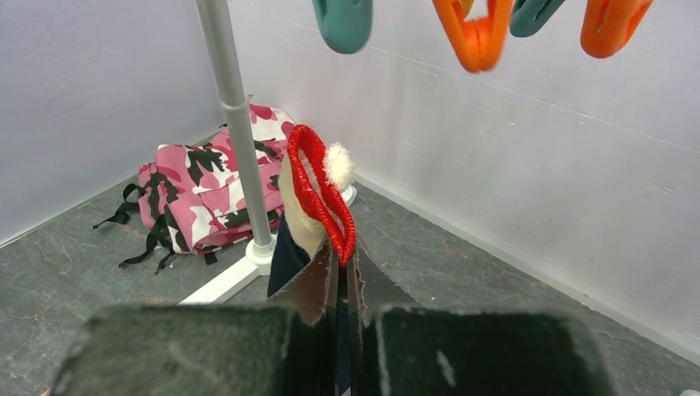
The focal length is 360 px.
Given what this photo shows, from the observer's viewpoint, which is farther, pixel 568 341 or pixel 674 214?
pixel 674 214

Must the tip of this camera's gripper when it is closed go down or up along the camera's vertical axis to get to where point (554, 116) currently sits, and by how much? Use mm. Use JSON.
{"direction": "up", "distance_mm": 114}

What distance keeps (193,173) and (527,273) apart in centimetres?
55.9

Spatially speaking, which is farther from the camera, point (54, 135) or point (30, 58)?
point (54, 135)

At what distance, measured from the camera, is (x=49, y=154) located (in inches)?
24.01

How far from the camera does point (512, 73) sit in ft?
1.389

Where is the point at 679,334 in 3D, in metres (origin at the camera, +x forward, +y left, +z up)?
(0.451, -0.422, -0.173)

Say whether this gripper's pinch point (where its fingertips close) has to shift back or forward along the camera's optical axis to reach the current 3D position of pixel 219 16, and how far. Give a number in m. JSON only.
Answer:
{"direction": "forward", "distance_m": 0.143}

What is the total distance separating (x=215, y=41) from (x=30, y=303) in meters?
0.452

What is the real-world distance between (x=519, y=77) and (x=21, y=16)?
0.688 m

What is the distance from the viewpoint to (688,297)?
1.395 feet

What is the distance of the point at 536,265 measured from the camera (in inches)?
20.79

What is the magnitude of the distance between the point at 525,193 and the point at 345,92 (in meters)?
0.327

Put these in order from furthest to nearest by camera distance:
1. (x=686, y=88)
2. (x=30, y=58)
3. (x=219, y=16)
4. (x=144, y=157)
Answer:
(x=144, y=157), (x=30, y=58), (x=686, y=88), (x=219, y=16)

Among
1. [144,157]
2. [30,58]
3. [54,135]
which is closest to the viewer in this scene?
[30,58]

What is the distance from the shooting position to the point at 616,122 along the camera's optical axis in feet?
1.248

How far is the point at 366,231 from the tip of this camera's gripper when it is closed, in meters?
0.430

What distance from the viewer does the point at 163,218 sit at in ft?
1.830

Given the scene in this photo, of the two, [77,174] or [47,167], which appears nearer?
[47,167]

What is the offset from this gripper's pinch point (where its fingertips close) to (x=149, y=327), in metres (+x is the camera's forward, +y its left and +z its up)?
(-0.117, 0.017, 0.005)

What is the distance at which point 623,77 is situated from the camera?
35.7cm

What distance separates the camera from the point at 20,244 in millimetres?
548

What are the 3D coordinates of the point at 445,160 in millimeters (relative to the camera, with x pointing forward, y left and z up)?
(549, -150, 59)

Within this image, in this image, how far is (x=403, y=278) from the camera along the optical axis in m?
0.513

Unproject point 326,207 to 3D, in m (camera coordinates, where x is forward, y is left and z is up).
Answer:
(0.130, 0.008, -0.003)

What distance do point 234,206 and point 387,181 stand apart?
26.9cm

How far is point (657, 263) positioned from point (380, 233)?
0.356 meters
